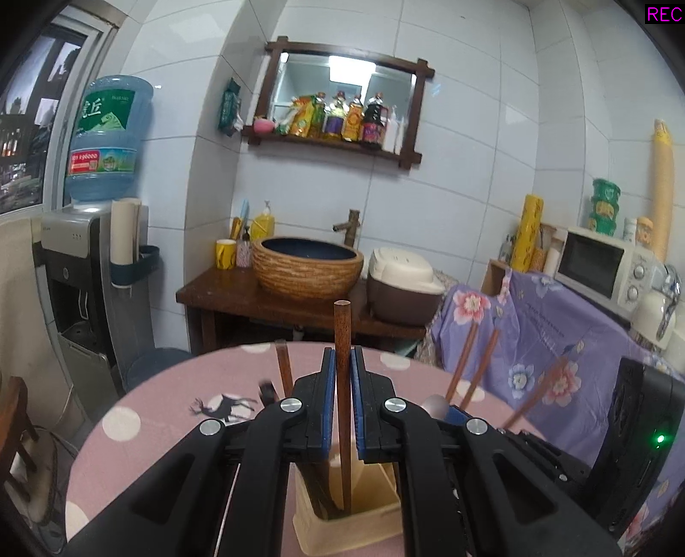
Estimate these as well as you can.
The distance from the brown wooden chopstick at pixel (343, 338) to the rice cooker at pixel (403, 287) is 59.5 centimeters.
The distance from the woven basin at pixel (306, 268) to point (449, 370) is 52.4 centimeters.
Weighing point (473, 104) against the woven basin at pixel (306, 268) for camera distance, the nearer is the woven basin at pixel (306, 268).
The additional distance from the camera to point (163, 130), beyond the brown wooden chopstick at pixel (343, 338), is 45.6 centimeters.
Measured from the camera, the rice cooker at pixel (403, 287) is 69.3 centimeters away.
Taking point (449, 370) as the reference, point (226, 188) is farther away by 22.5 centimeters.
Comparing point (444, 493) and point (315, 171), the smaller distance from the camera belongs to point (444, 493).
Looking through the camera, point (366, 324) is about 75.0 centimeters away.
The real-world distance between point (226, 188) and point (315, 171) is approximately 38.5 centimeters.
